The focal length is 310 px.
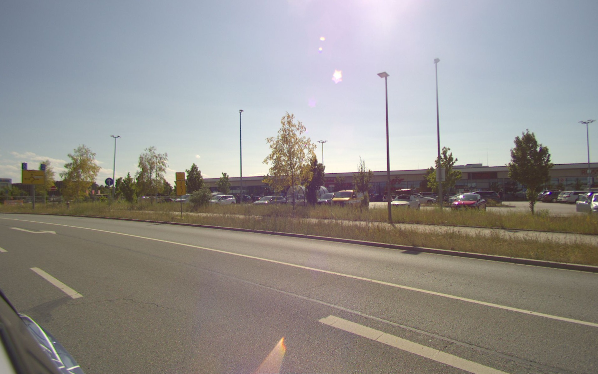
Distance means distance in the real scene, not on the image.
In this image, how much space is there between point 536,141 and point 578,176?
184ft

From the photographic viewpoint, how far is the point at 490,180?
63.0m

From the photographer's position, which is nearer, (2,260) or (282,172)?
(2,260)

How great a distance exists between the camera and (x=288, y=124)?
22.1 m

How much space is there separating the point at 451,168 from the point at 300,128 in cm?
2097

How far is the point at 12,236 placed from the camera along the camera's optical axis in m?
11.4

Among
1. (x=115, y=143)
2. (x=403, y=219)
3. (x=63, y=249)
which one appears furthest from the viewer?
(x=115, y=143)

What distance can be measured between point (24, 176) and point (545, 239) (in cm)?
3986

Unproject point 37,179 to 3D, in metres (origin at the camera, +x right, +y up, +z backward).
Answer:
(-25.83, 0.63, -31.29)

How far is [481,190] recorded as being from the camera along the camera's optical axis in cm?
5806

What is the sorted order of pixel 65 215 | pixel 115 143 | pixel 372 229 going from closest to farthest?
pixel 372 229 → pixel 65 215 → pixel 115 143

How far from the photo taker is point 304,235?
36.6 ft

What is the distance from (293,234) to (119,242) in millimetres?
5707

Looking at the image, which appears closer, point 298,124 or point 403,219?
point 403,219

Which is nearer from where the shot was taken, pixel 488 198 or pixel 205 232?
pixel 205 232

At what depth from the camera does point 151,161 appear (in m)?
32.1

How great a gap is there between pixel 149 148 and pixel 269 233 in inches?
993

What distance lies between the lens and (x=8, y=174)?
2960cm

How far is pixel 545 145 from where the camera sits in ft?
56.5

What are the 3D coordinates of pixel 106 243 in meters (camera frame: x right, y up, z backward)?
(-5.81, -1.72, -9.59)

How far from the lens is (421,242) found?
9.32 meters

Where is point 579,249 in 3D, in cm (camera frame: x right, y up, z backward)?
(695, -150, -757)

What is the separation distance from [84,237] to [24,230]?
5.24 meters
